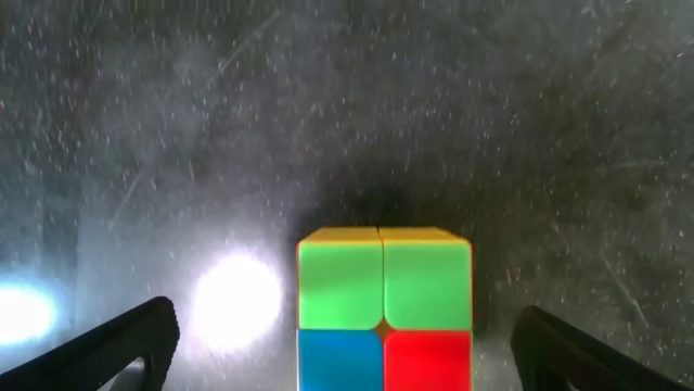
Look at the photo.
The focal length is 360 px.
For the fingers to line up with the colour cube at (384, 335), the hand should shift 1.1 centimeters right.
